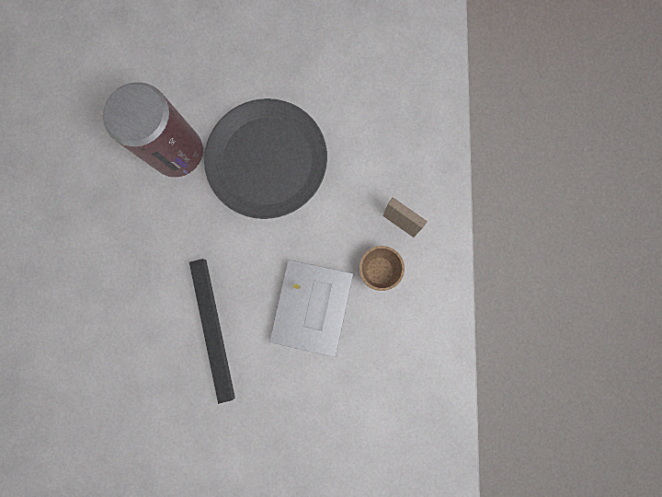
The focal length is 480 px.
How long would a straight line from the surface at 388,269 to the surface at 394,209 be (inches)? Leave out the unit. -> 3
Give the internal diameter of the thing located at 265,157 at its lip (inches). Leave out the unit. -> 6
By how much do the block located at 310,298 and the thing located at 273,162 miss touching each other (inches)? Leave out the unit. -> 2
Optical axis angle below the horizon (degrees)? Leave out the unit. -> 83
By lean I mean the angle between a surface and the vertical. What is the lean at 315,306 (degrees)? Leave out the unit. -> 90
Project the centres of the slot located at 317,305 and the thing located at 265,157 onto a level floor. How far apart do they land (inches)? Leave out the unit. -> 7
